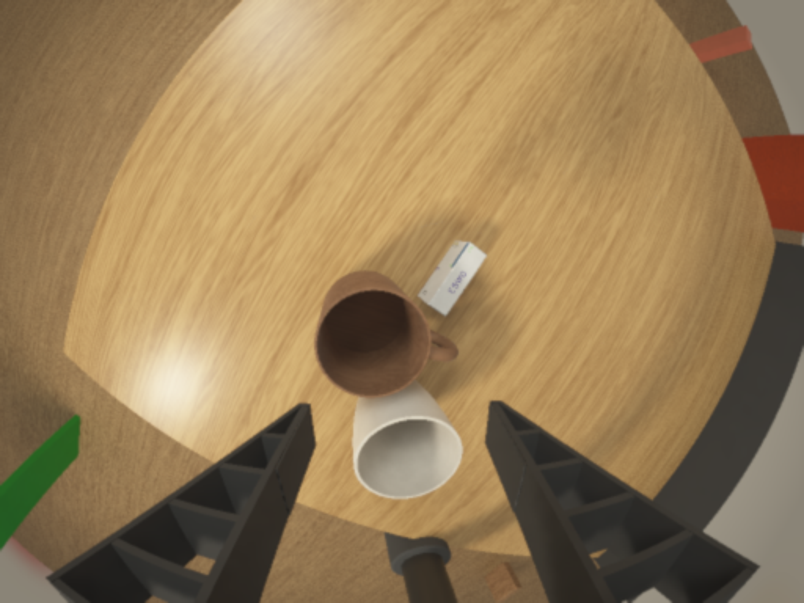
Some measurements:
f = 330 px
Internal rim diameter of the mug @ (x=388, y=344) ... 7.2 centimeters
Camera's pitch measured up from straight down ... 16°
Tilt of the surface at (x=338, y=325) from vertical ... 89°
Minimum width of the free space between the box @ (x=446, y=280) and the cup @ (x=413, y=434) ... 6.2 centimeters
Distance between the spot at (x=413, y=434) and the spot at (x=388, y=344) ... 8.8 centimeters
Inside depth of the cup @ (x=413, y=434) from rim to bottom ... 9.4 centimeters
